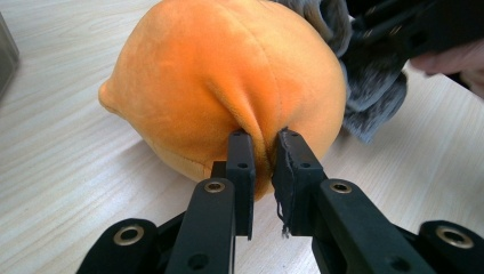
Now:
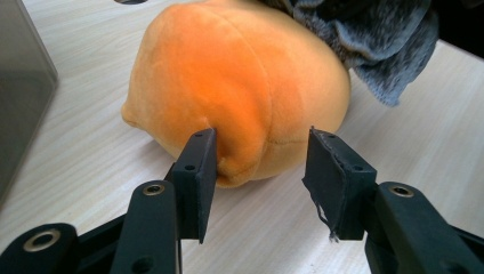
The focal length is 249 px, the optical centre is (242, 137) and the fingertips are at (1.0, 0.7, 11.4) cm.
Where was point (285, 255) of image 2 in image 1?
[258, 256]
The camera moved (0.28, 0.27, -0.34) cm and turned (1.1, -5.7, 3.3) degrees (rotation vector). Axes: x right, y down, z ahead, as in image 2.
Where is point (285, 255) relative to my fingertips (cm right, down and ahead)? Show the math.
In image 1: (258, 256)
Lens distortion: small
Corrected for the turn = (258, 256) rotated by (-1.1, 5.7, -3.3) degrees = (291, 262)
Shift in y = 262 - 255 = 7 px, too small to triangulate
Depth by eye ~ 15.6 cm
Right of the camera ~ 2.8 cm
Down from the camera ~ 7.5 cm
Offset = (right, down, depth) - fingertips = (2.8, 7.5, 15.6) - (1.0, 0.7, 11.4) = (1.8, 6.8, 4.2) cm
Between the fingers? no
